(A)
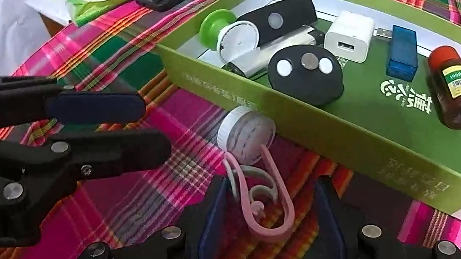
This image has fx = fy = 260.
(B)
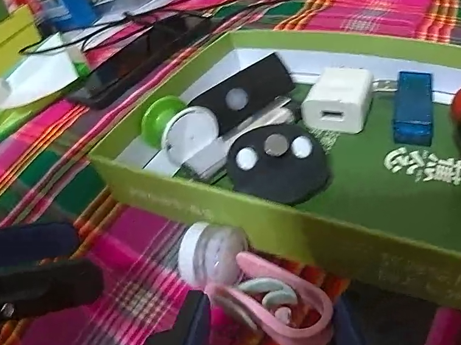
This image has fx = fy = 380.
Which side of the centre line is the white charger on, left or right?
right
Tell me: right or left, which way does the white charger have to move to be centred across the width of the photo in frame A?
left
